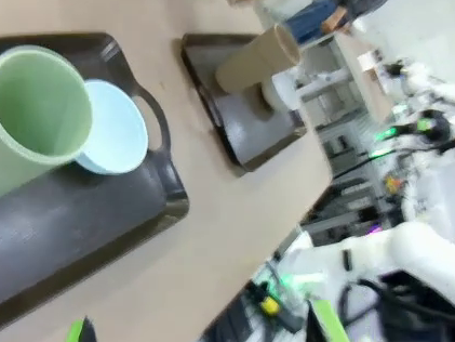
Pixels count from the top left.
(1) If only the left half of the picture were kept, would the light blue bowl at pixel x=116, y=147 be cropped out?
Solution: no
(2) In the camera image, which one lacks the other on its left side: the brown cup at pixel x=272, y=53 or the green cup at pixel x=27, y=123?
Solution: the green cup
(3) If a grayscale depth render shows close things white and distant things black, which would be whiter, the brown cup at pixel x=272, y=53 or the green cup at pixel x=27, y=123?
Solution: the green cup
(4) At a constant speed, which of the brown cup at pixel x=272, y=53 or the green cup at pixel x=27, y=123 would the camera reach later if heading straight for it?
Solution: the brown cup
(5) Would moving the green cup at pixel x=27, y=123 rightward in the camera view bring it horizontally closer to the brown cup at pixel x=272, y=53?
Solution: yes
